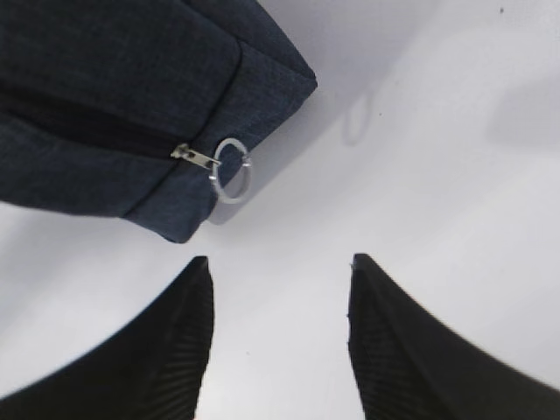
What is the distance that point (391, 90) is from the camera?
0.245m

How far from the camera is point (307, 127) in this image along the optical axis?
26.1 centimetres

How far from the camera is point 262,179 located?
0.269 meters

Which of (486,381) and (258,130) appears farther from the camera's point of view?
(258,130)

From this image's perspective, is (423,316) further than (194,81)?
No

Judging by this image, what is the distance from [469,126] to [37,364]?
33.7cm

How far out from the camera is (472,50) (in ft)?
0.761

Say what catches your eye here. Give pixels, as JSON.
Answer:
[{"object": "lunch bag", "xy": [115, 97]}]

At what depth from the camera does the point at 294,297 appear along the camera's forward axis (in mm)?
258

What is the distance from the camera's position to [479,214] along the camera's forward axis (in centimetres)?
22.6

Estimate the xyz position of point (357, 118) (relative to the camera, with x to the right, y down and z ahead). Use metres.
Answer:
(0.044, -0.044, 0.251)

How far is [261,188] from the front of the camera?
0.269 metres

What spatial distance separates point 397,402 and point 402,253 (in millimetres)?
169

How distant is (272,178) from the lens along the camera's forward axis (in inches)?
10.50

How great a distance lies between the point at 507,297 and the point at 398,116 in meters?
0.110

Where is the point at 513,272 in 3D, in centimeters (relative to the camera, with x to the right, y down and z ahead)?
(11.7, 4.0, 22.0)

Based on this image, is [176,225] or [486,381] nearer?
[486,381]
